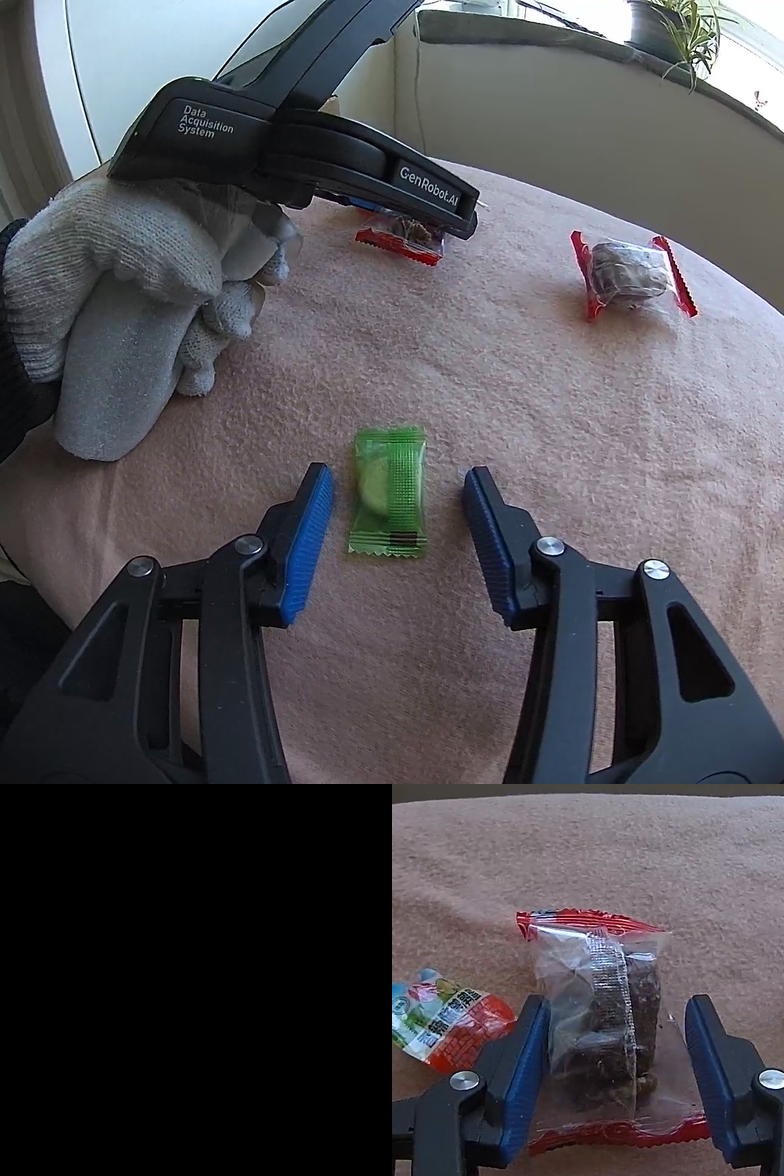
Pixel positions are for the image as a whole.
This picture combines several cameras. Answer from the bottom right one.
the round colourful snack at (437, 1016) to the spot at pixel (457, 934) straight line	0.043 m
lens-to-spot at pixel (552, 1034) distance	0.109 m
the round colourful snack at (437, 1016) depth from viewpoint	0.108 m
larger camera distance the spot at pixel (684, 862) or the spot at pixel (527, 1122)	the spot at pixel (684, 862)
